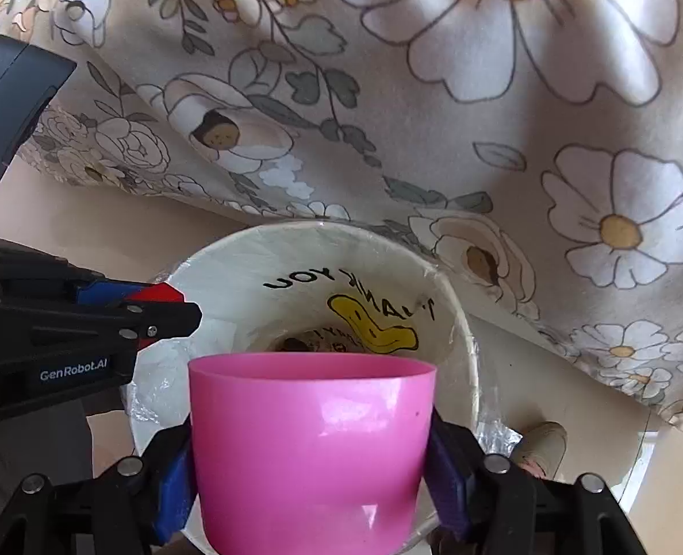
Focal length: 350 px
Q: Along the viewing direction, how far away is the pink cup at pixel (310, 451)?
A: 64 mm.
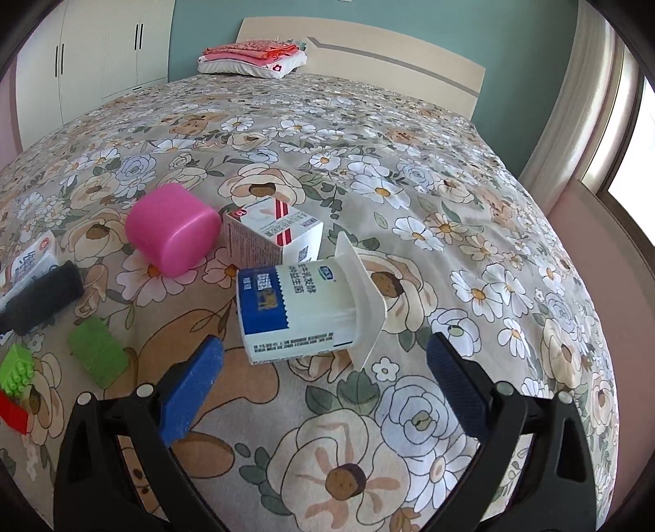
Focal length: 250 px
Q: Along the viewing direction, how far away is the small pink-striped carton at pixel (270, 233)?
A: 153 mm.
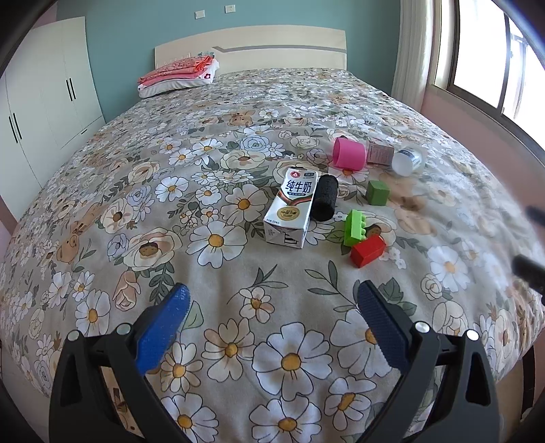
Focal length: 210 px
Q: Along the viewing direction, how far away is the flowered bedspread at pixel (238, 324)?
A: 189 mm.
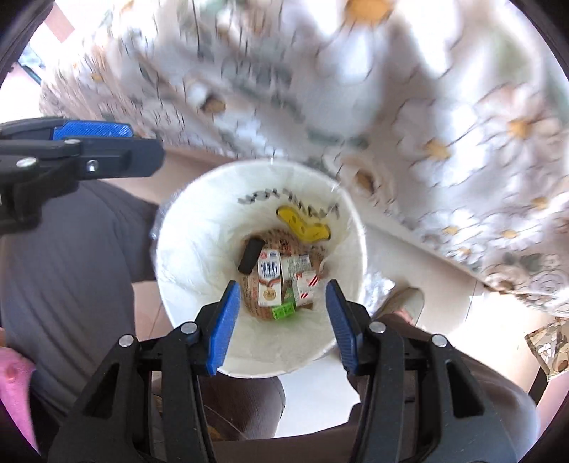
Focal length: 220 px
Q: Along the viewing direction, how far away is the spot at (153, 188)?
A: 656 mm.
